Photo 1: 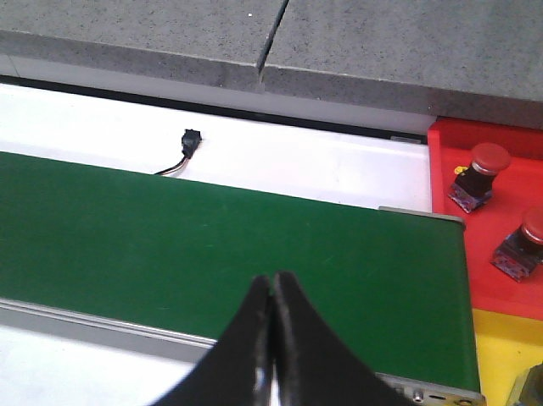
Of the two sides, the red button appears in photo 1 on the right.
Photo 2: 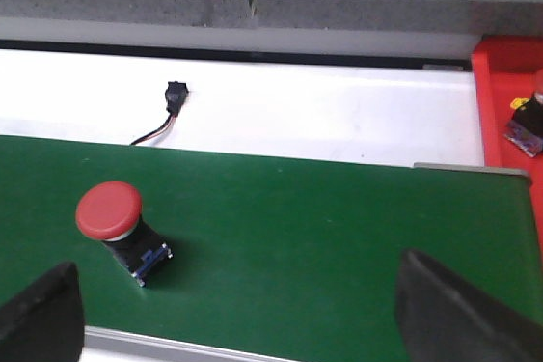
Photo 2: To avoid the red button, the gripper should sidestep right.
